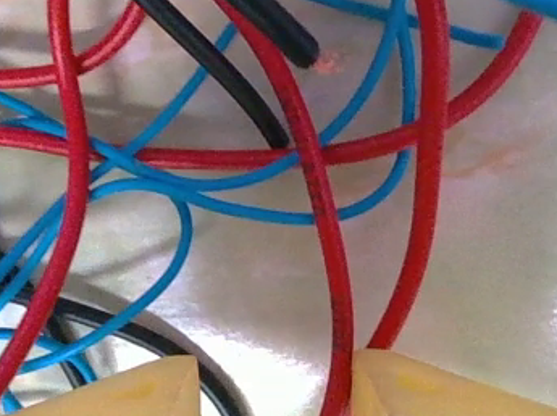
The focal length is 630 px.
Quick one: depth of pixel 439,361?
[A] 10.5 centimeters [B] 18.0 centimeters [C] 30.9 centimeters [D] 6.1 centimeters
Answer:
A
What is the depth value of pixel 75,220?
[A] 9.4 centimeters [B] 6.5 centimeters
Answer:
A
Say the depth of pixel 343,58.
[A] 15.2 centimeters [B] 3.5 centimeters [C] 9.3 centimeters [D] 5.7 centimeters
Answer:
C
